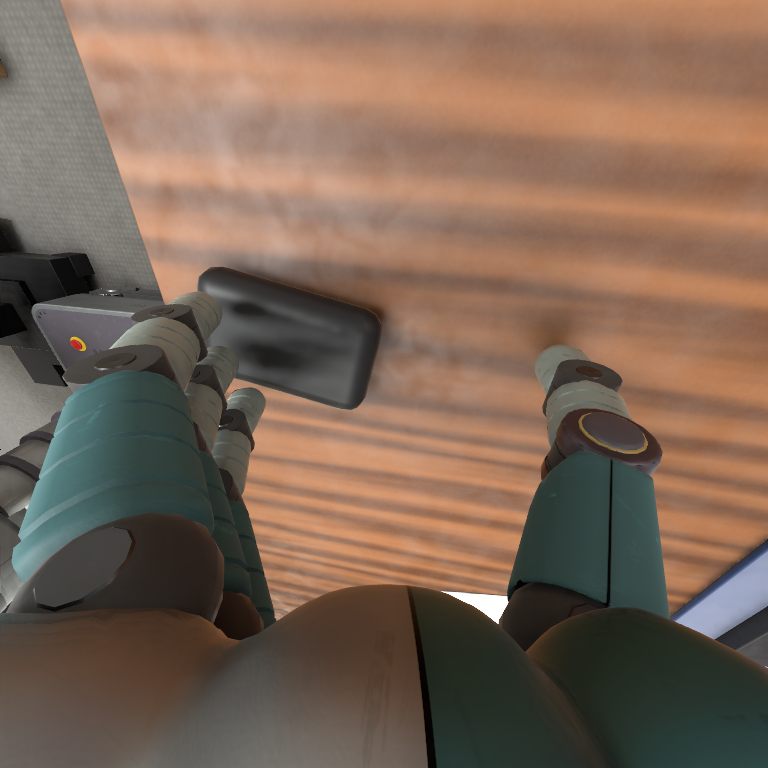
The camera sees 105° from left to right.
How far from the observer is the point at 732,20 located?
5.26 inches

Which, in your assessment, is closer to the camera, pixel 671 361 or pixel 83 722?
pixel 83 722

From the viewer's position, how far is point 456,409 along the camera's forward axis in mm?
263

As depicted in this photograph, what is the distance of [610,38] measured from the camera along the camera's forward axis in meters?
0.141

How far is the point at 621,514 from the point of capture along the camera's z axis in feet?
0.290

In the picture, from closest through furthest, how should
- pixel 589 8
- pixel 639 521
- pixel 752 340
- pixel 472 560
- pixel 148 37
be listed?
pixel 639 521
pixel 589 8
pixel 148 37
pixel 752 340
pixel 472 560

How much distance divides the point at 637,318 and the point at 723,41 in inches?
5.27

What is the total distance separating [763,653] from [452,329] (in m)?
0.548

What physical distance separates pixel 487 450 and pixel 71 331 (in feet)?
4.024

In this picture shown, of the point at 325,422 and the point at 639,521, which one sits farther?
the point at 325,422

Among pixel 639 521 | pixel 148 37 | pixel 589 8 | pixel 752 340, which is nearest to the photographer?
pixel 639 521

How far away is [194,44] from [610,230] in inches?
10.41

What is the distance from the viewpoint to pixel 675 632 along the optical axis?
0.153 ft

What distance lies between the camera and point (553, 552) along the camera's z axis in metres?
0.083

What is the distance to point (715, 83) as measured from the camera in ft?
0.472

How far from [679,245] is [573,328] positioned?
0.070 meters

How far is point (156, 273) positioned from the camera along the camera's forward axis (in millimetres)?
237

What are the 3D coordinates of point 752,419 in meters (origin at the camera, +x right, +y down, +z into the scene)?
(0.288, 0.028, 0.228)

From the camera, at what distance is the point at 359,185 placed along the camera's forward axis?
187 mm

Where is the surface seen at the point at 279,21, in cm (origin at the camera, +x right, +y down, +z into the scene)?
(-5.5, -19.2, 15.4)

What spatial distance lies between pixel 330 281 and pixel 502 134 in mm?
136

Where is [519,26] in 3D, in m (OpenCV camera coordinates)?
(0.067, -0.176, 0.144)

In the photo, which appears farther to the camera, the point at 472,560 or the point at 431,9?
the point at 472,560
